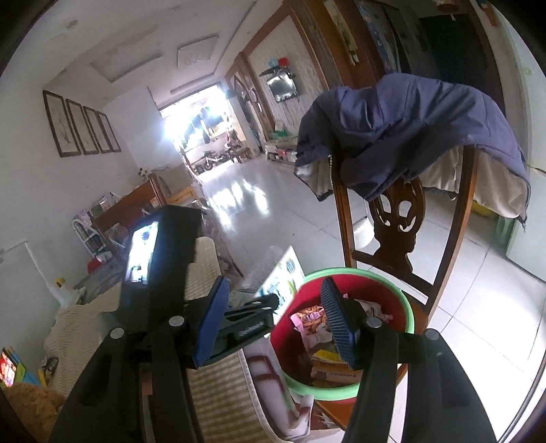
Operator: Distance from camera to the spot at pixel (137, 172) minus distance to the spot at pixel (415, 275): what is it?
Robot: 2606mm more distance.
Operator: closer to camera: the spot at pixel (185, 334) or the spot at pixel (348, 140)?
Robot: The spot at pixel (185, 334) is nearer.
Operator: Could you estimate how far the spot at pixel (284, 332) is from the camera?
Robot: 367mm.
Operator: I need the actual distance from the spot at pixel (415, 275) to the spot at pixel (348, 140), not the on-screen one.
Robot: The distance is about 401mm.
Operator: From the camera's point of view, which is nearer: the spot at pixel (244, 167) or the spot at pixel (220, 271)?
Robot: the spot at pixel (220, 271)
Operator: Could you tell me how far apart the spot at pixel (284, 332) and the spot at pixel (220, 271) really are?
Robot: About 169mm apart.
